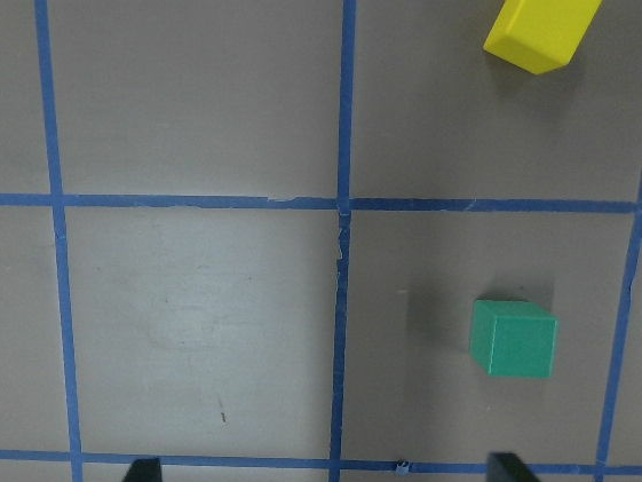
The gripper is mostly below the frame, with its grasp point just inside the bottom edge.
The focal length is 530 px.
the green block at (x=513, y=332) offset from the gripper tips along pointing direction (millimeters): 246
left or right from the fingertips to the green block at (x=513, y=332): right
